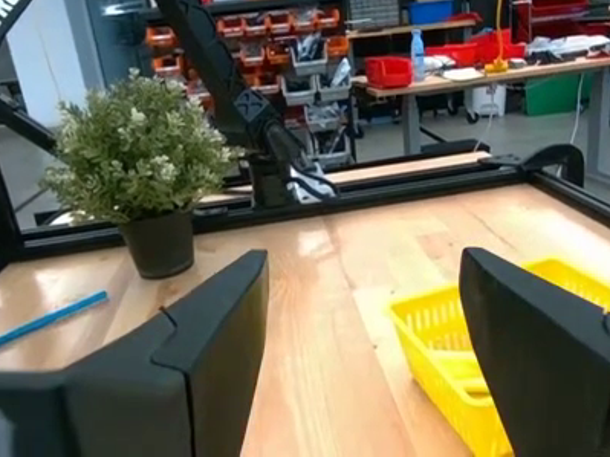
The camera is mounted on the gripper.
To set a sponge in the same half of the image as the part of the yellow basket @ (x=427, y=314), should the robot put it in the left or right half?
right
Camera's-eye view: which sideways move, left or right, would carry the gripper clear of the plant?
right
